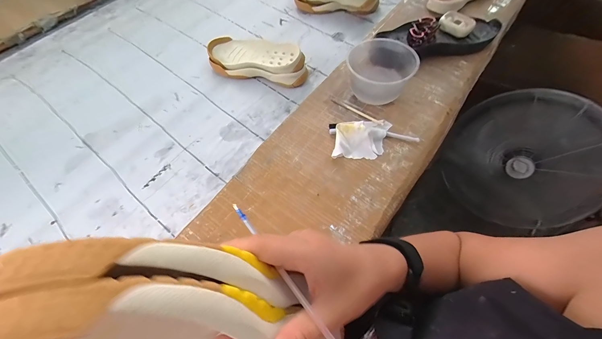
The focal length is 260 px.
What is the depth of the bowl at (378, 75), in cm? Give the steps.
Endpoints: (346, 64), (420, 64)
Actual size ≈ 15.2 cm
Size in pixels = 420 - 346 = 74 px
Distance from the camera = focal length · actual size / size in pixels = 260 · 15.2 / 74 = 53.4 cm
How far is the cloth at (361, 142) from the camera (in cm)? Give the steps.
Endpoints: (333, 130), (387, 131)
Actual size ≈ 10.1 cm
Size in pixels = √((387 - 333)² + (131 - 130)²) = 54 px
Distance from the camera = focal length · actual size / size in pixels = 260 · 10.1 / 54 = 48.6 cm
